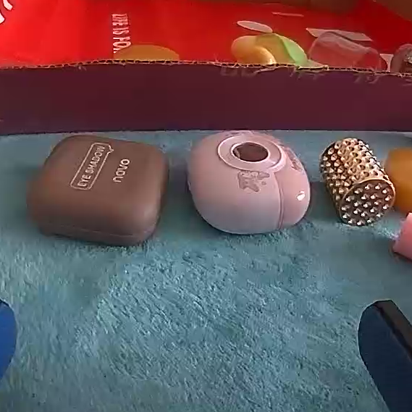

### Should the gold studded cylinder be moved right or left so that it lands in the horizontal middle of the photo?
left

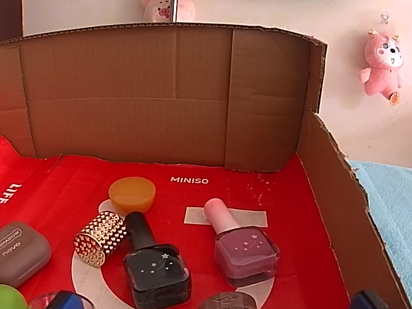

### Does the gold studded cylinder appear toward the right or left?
left

